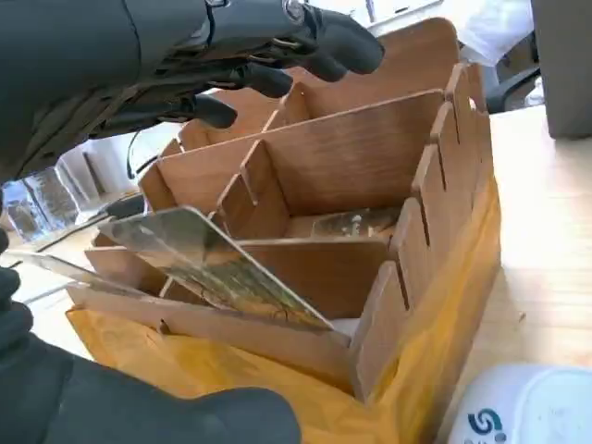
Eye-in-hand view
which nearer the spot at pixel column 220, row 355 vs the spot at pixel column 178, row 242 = spot at pixel column 178, row 242
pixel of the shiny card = column 213, row 265
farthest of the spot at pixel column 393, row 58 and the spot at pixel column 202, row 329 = spot at pixel column 393, row 58
